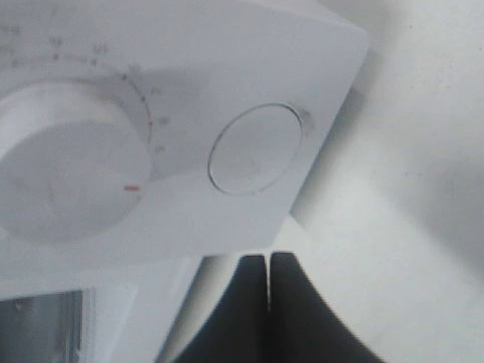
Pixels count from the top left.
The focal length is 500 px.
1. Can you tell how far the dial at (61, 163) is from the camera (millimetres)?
around 110 millimetres
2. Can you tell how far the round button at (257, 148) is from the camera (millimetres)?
around 157 millimetres
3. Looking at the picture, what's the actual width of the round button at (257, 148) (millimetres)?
around 34 millimetres
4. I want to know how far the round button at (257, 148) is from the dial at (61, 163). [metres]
around 0.064 metres
